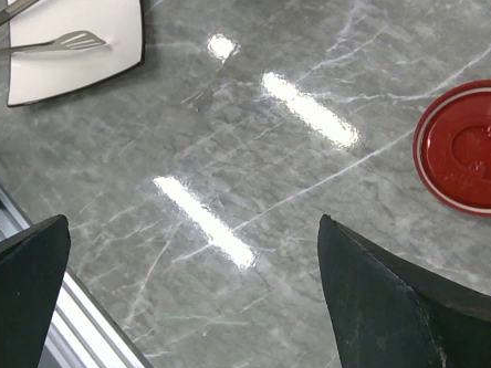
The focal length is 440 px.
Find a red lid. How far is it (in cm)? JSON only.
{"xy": [483, 136], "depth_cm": 37.6}
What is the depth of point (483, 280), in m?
0.370
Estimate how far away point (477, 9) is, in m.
0.393
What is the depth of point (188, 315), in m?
0.475
